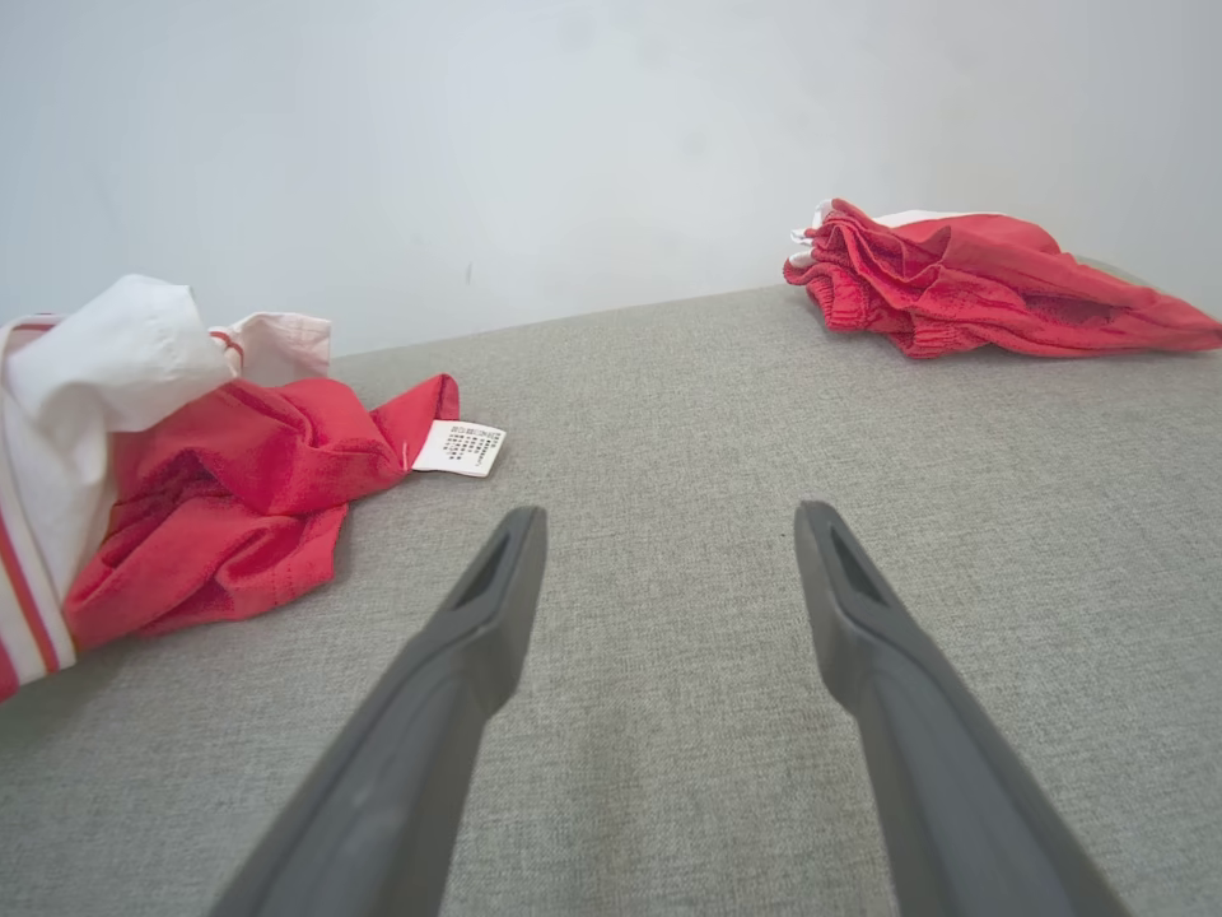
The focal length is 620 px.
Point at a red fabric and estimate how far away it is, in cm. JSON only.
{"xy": [950, 284], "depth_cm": 28.0}
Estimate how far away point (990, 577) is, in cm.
19.7
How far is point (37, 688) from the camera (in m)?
0.20
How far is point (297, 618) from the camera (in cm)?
21.0
